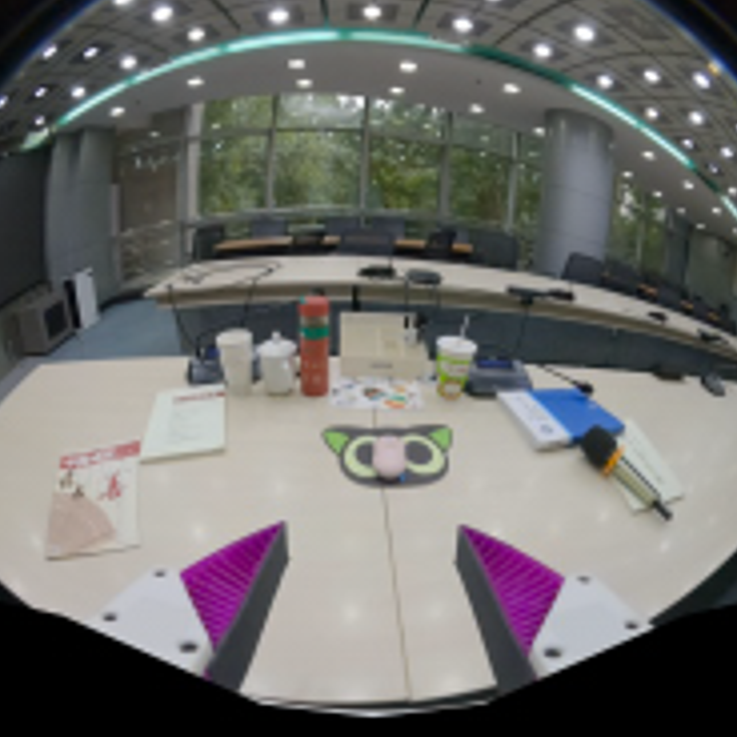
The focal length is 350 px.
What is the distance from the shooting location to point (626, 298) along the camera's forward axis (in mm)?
2666

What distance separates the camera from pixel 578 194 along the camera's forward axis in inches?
126.77

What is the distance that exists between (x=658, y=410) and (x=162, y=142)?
6.294 metres

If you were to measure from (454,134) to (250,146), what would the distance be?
3149mm

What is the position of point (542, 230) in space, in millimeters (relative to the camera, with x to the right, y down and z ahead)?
(2218, -1832, 3868)

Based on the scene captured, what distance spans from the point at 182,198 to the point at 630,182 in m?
8.033

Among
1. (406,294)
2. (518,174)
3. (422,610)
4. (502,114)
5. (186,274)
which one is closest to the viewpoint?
(422,610)

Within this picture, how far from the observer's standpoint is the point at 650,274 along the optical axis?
5261mm

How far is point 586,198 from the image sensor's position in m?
3.188

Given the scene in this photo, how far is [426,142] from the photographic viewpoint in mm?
4598

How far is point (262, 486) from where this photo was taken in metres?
0.532

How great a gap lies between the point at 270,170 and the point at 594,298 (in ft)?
15.256

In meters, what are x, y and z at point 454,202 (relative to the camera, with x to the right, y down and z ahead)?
(1.365, -2.712, 5.095)

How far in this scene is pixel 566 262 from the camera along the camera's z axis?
3321mm

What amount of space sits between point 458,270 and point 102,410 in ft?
7.533

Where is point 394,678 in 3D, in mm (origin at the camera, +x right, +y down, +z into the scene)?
(27, 335, 266)

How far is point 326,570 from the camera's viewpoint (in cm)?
40.1

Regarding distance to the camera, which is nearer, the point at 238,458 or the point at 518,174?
the point at 238,458

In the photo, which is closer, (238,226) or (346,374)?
(346,374)

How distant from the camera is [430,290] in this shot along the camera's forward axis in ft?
6.184

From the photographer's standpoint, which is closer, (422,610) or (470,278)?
(422,610)

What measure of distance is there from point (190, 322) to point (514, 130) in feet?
18.331

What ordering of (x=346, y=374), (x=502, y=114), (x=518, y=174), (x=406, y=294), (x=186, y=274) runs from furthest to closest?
(x=518, y=174) > (x=502, y=114) > (x=186, y=274) > (x=406, y=294) > (x=346, y=374)
